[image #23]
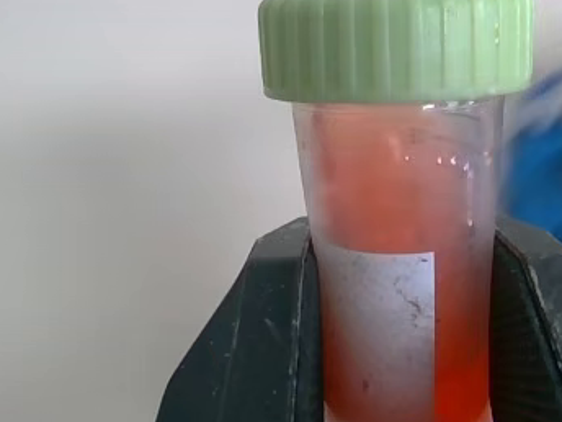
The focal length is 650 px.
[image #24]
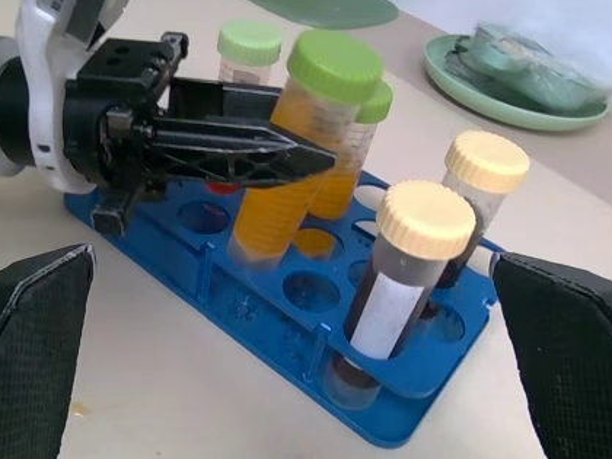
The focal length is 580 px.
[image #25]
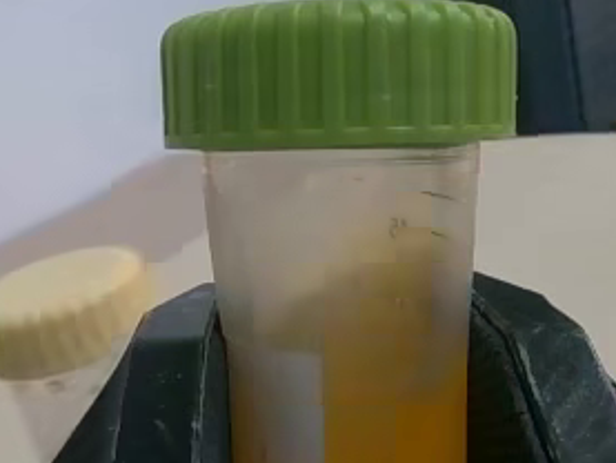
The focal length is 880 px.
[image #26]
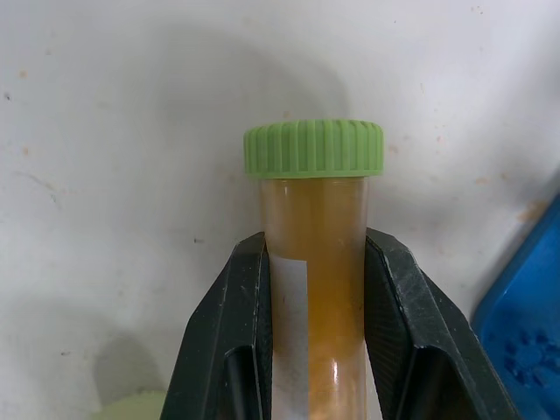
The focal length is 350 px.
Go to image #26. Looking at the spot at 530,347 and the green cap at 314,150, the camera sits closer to the green cap at 314,150.
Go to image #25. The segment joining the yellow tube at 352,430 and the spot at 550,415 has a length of 2 cm.
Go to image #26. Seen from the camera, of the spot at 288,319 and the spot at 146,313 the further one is the spot at 146,313.
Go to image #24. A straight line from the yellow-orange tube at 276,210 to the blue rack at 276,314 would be 5 cm long.
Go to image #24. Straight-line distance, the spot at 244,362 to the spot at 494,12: 59 cm.
